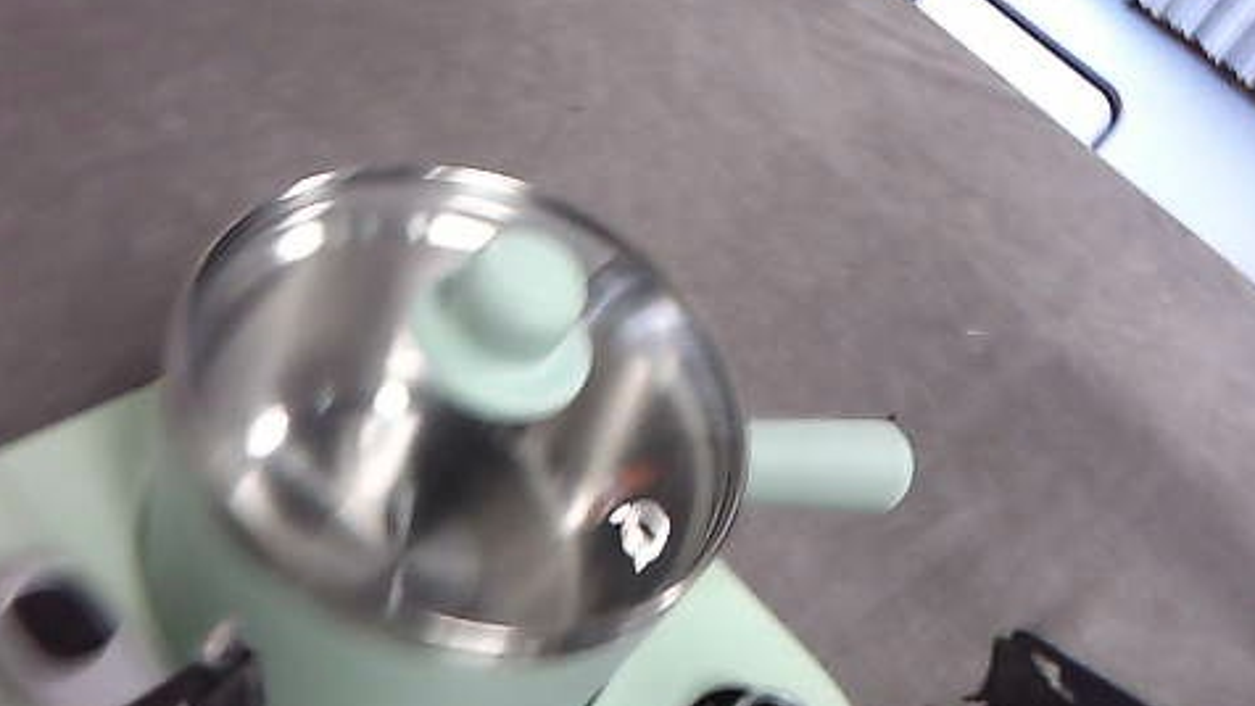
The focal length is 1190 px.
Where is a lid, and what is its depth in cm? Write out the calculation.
Position in the image: (446, 401)
Edge pixels: (192, 279), (718, 542)
Size in pixels = √((718 − 192)² + (542 − 279)²) = 588 px
Physical size ≈ 15.3 cm
Distance from the camera = focal length × physical size ÷ size in pixels = 1190 × 15.3 ÷ 588 = 31.0 cm
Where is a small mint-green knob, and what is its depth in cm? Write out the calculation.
Position in the image: (499, 333)
Edge pixels: (500, 235), (500, 420)
Size in pixels = 420 − 235 = 185 px
Physical size ≈ 4.6 cm
Distance from the camera = focal length × physical size ÷ size in pixels = 1190 × 4.6 ÷ 185 = 29.6 cm
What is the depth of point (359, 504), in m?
0.28
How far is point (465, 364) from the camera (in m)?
0.30
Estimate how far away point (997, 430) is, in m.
0.63
